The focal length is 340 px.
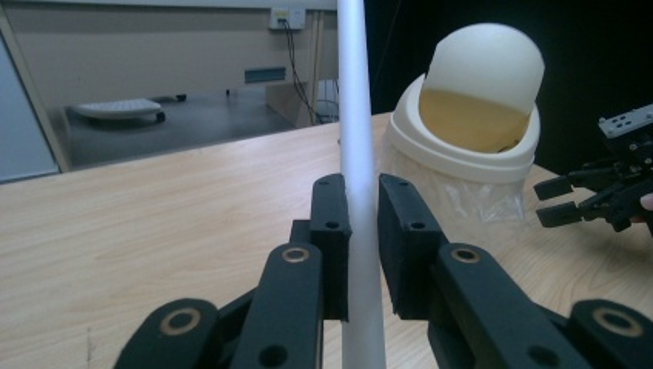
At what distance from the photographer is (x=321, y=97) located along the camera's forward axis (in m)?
2.061

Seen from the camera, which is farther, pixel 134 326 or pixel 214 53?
pixel 214 53

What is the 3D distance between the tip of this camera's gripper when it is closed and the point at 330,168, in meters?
0.395

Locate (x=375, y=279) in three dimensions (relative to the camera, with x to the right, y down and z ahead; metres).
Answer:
(0.013, 0.026, 0.093)

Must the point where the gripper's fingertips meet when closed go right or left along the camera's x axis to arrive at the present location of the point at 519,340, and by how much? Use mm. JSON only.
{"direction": "right", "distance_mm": 19}

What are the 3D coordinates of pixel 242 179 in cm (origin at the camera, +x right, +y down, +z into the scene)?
(-11.6, -0.8, 45.9)

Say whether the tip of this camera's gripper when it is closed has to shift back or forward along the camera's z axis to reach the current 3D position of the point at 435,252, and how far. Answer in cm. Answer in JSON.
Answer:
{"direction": "back", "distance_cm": 3.7}

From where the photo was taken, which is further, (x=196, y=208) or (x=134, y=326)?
(x=196, y=208)

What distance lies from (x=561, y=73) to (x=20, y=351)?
1214 millimetres

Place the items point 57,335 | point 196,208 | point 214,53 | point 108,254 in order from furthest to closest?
point 214,53 → point 196,208 → point 108,254 → point 57,335

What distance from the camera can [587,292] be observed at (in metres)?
0.349

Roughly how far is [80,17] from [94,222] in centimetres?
116.9

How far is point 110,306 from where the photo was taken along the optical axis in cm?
28.0

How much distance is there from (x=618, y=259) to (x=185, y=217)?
1.689ft

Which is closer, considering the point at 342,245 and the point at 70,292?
the point at 342,245

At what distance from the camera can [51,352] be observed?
0.808ft

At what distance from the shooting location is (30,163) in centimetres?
127.7

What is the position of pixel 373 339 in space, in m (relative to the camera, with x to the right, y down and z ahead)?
(0.012, 0.041, 0.088)

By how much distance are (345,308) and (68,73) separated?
5.061 feet

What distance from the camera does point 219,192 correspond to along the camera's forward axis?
42.9cm

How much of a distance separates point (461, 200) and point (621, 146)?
0.215 meters

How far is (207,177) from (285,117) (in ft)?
5.677

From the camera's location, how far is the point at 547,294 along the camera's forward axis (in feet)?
1.121

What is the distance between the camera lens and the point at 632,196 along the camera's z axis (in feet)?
1.103

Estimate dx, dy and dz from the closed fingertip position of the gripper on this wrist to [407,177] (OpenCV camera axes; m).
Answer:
(0.062, -0.014, 0.184)

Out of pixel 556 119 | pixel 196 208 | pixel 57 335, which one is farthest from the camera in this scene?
pixel 556 119

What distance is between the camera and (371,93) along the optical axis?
161.9 cm
